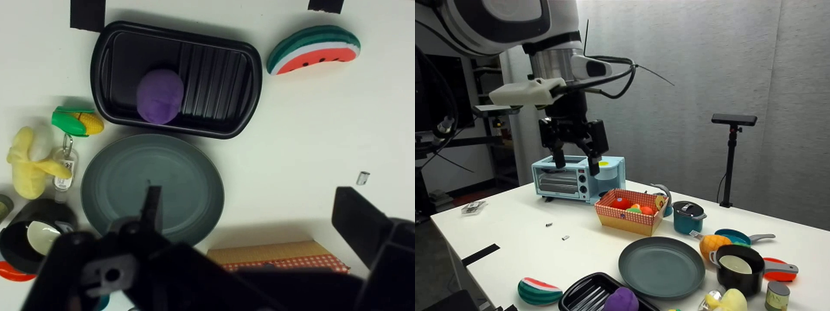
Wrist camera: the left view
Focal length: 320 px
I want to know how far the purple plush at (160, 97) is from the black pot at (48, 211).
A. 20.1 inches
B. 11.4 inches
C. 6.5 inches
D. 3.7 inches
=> B. 11.4 inches
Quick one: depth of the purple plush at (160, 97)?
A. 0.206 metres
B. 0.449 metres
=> B. 0.449 metres
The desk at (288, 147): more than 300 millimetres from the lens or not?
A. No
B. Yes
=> B. Yes
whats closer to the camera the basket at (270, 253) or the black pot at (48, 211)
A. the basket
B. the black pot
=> B. the black pot
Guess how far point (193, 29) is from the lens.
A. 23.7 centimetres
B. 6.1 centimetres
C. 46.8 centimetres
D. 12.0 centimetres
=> C. 46.8 centimetres
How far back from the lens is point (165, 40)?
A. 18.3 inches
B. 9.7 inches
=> A. 18.3 inches
